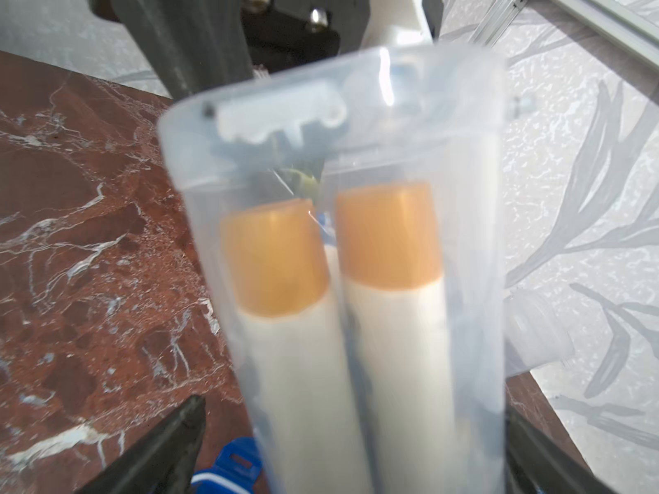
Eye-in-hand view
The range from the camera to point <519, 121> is 52 centimeters.
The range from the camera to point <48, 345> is 20 centimeters.
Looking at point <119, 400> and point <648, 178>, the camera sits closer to point <119, 400>.
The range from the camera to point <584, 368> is 44 centimeters.
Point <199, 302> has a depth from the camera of 27 centimeters.
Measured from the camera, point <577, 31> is 45 centimeters away.
